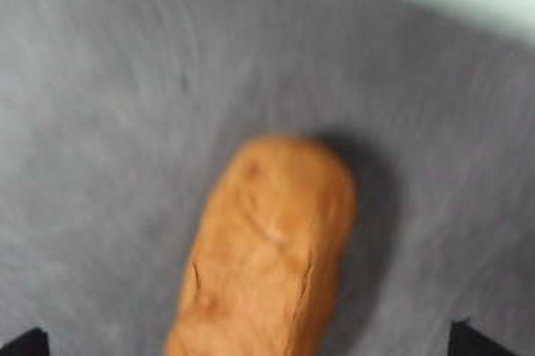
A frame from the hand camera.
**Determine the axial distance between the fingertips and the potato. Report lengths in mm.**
79 millimeters

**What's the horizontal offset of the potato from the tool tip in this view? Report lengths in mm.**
Right 4 millimeters

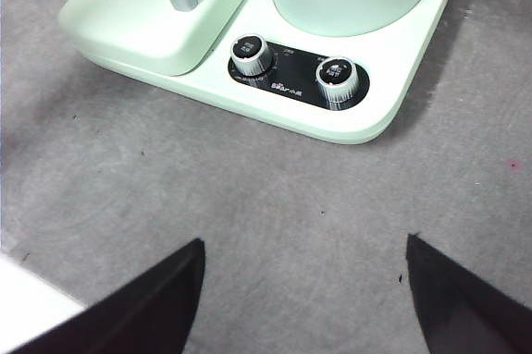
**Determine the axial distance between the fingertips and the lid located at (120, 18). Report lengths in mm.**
310 millimeters

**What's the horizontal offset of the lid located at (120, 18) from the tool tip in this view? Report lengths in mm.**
Left 172 millimeters

